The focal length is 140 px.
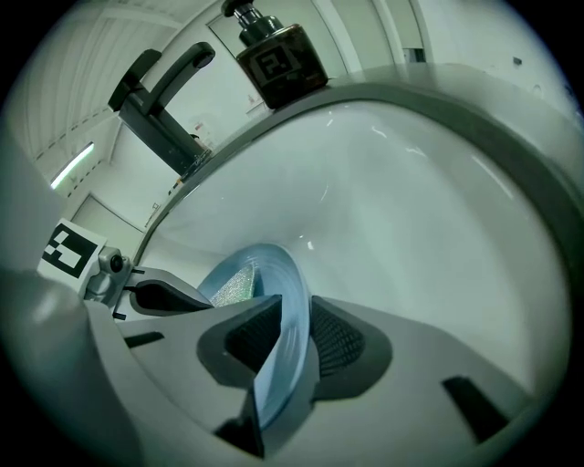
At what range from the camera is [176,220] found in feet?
0.641

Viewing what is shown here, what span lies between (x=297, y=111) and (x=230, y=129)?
2.867 metres

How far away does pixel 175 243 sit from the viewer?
0.759 ft

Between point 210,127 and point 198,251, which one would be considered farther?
point 210,127

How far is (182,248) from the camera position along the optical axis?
0.772 ft

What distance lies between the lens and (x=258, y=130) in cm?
11.1

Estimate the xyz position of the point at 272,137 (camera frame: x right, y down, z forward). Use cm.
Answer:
(-2.0, -8.8, 11.5)

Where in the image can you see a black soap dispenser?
(275, 56)

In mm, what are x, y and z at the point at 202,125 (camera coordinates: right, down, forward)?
(-1658, -1898, 1855)

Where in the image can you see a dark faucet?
(165, 101)

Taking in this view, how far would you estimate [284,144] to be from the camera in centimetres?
11.9

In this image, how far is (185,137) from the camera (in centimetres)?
14.0

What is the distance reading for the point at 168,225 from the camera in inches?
8.11

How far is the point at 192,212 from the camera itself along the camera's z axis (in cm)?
18.2

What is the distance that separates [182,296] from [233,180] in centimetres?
14.4

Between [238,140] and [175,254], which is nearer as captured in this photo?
[238,140]

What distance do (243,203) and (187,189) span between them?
0.087m

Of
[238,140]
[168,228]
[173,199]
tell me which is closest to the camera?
[238,140]

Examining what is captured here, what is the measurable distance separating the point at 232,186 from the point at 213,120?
9.530 feet
